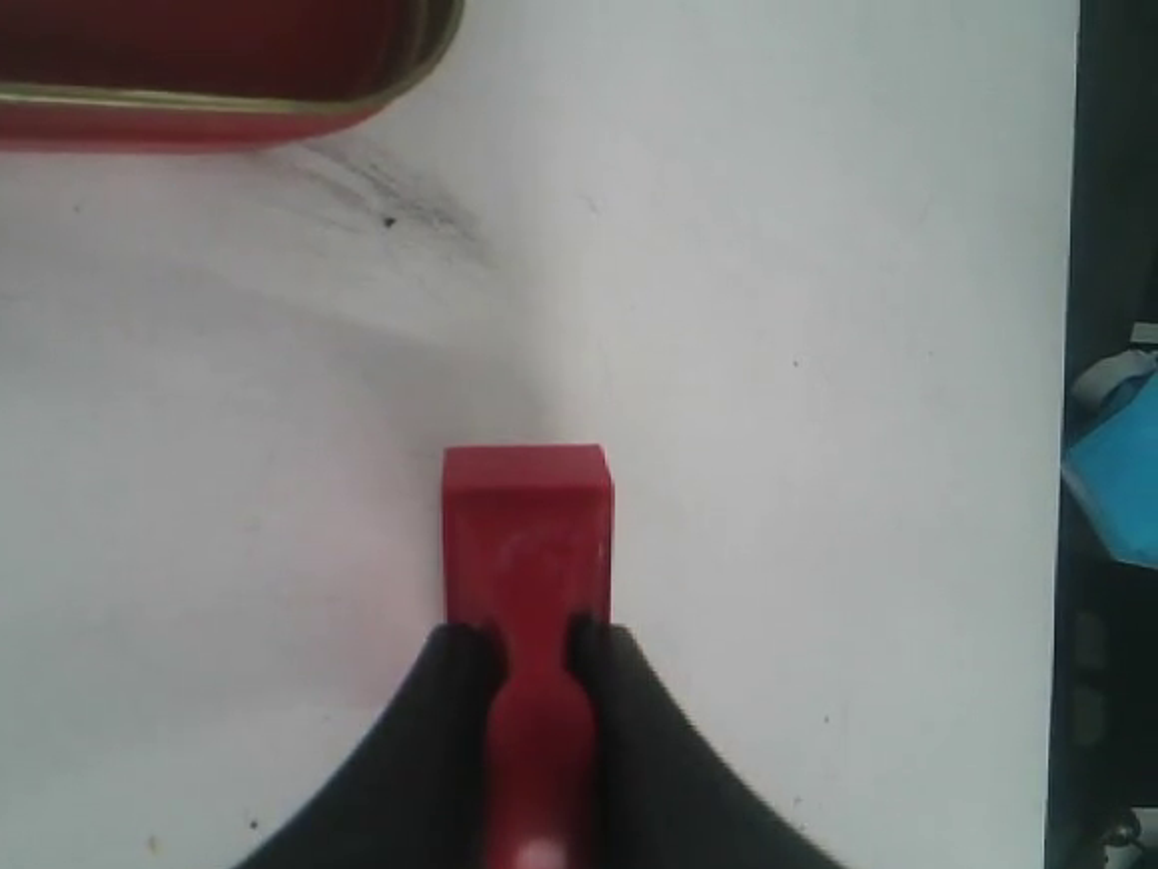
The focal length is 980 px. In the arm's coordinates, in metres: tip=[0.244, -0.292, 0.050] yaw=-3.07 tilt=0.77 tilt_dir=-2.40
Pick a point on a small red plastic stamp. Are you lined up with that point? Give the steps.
Small red plastic stamp: pixel (526, 540)
Where the gripper would land if it went straight down: (407, 669)
Gap right in the picture ≈ -0.007 m (measured in the arm's xy plane; from this camera angle, the point appears right of the landing spot)
Gap up in the picture ≈ 0.020 m
Picture right, in the arm's axes = (cos(yaw), sin(yaw)) = (cos(-3.07), sin(-3.07)) = (-0.997, -0.072)
Picture up, in the arm's axes = (-sin(yaw), cos(yaw)) = (0.072, -0.997)
Move = gap right · picture right + gap up · picture up = -0.007 · (-0.997, -0.072) + 0.020 · (0.072, -0.997) = (0.008, -0.019) m
Goal = tip + move = (0.244, -0.292) + (0.008, -0.019) = (0.252, -0.311) m
Distance to move = √(0.008² + (-0.019)²) = 0.021 m
Lined up (within 0.02 m)? 0.021 ≥ 0.02, so no
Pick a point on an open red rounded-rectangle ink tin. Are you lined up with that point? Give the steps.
Open red rounded-rectangle ink tin: pixel (122, 110)
Where the gripper would land if it went straight down: (407, 669)
Gap right in the picture ≈ -0.049 m
Gap up in the picture ≈ 0.062 m
Picture right, in the arm's axes = (cos(yaw), sin(yaw)) = (cos(-3.07), sin(-3.07)) = (-0.997, -0.072)
Picture up, in the arm's axes = (-sin(yaw), cos(yaw)) = (0.072, -0.997)
Move = gap right · picture right + gap up · picture up = -0.049 · (-0.997, -0.072) + 0.062 · (0.072, -0.997) = (0.053, -0.058) m
Goal = tip + move = (0.244, -0.292) + (0.053, -0.058) = (0.297, -0.350) m
Distance to move = √(0.053² + (-0.058)²) = 0.079 m
Lined up (within 0.02 m)? 0.079 ≥ 0.02, so no
